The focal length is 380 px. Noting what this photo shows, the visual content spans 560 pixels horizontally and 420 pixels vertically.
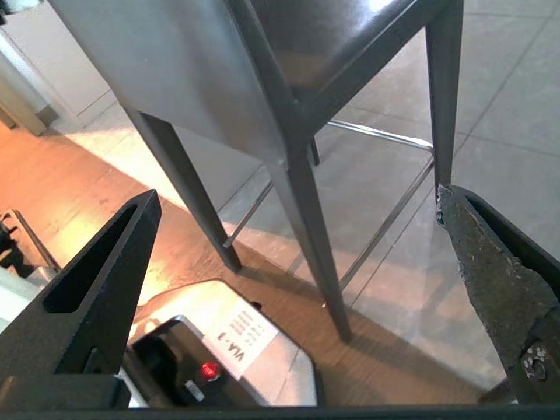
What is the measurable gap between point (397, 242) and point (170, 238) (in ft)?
2.124

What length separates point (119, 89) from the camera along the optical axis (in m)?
0.540

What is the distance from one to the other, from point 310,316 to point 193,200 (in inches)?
14.46

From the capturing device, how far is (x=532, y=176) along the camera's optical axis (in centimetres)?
89.2

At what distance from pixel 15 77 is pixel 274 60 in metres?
1.860

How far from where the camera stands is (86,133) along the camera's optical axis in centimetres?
165.5

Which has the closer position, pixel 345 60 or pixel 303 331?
pixel 345 60

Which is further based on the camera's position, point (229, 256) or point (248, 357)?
point (229, 256)

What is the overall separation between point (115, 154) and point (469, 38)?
1374 mm

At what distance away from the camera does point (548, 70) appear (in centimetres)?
108.5

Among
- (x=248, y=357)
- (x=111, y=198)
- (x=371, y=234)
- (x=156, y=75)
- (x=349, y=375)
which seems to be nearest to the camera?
(x=156, y=75)

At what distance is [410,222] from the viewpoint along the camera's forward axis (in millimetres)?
910

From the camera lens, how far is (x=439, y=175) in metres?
0.808

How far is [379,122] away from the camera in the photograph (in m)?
1.157

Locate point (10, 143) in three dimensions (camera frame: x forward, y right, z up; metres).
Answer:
(1.850, -1.380, 0.343)

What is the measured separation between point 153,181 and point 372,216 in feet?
2.538

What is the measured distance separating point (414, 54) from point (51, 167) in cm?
153.9

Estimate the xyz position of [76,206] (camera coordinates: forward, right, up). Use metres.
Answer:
(1.360, -0.759, 0.014)

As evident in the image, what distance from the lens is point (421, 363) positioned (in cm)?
71.6

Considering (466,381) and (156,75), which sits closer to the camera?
(156,75)

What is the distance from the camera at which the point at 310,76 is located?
41.1 cm

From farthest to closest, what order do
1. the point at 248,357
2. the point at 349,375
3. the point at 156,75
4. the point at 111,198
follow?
1. the point at 111,198
2. the point at 349,375
3. the point at 248,357
4. the point at 156,75

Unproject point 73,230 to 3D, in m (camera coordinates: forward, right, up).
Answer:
(1.282, -0.726, -0.071)
